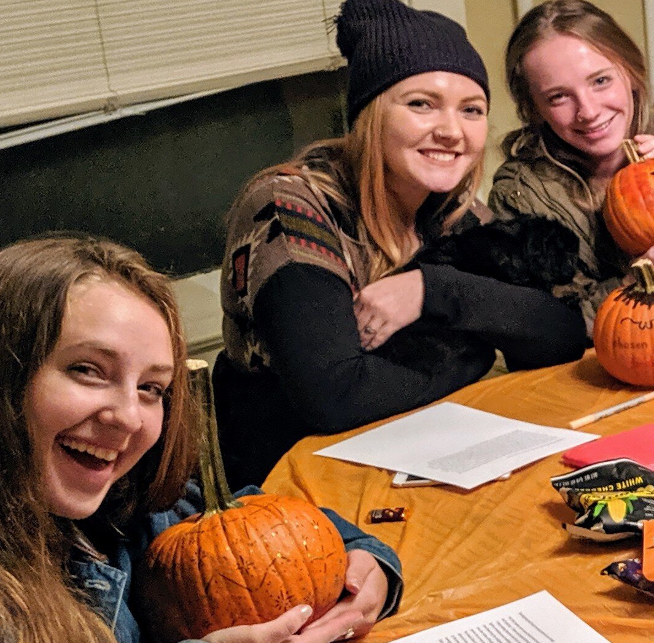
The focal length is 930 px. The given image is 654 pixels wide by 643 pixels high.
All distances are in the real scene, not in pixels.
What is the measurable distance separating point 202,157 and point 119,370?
2.04 meters

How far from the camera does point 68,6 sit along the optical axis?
2.54 meters

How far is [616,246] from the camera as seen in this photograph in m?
2.34

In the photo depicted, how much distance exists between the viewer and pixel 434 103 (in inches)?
81.7

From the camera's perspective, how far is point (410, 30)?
2.05 meters

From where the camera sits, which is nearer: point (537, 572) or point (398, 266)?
point (537, 572)

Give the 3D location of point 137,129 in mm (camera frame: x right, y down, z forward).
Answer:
(-573, -581, 2835)

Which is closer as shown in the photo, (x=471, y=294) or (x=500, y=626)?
(x=500, y=626)

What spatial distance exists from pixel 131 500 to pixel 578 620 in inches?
22.1

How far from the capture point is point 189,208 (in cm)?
294

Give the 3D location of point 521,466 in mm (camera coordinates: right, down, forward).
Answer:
(302, 226, 1444)

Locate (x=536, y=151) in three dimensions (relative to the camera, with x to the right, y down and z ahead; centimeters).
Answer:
(55, -45, 246)

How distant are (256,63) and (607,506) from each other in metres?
2.05

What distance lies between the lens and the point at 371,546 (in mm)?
1203

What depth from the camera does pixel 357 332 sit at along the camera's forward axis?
1.89 m

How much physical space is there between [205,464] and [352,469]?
1.71 ft

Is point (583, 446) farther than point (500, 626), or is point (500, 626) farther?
point (583, 446)

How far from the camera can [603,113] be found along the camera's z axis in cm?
234

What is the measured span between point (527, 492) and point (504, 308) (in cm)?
68

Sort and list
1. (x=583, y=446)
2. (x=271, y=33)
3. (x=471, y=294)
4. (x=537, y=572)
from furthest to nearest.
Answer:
1. (x=271, y=33)
2. (x=471, y=294)
3. (x=583, y=446)
4. (x=537, y=572)

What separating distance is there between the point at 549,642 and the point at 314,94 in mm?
2405

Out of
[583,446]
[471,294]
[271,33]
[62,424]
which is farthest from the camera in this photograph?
[271,33]

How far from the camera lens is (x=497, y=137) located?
3313 millimetres
